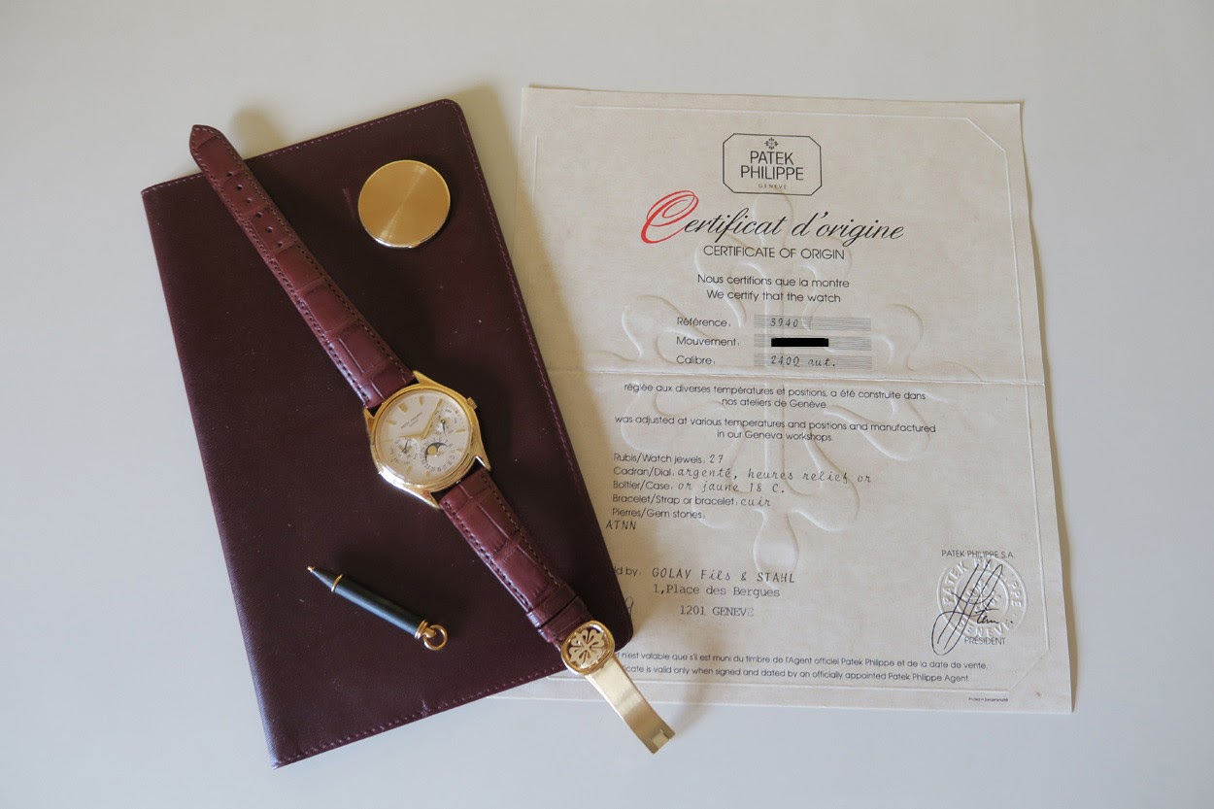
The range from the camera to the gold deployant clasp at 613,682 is 235 mm.
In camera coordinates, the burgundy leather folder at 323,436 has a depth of 257 mm.
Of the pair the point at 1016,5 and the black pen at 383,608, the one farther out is the point at 1016,5.
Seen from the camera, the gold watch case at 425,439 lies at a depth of 242 mm.
